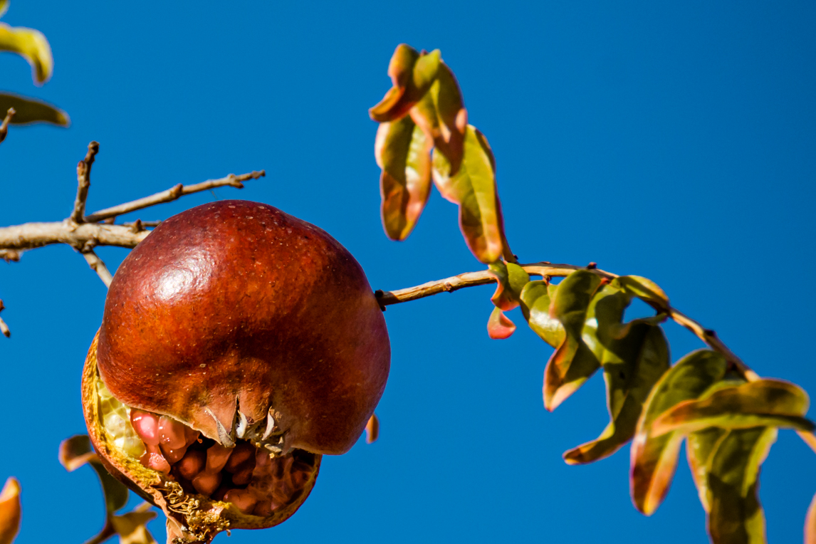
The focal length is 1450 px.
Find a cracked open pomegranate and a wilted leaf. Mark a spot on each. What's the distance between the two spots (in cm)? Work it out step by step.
Cracked open pomegranate: pixel (233, 367), depth ~ 36.1 cm
Wilted leaf: pixel (668, 446), depth ~ 33.0 cm
Difference in the image plane ~ 10.4 cm
Depth difference = 36.1 - 33.0 = 3.1 cm
Distance = sqrt(difference in the image plane**2 + depth difference**2) = sqrt(10.4**2 + 3.1**2) = 10.9 cm
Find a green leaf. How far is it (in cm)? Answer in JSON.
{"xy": [741, 520], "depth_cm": 32.7}
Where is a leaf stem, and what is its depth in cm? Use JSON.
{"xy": [566, 270], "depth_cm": 37.3}
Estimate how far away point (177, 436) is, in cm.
38.7
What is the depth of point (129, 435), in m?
0.391
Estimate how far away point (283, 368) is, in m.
0.362
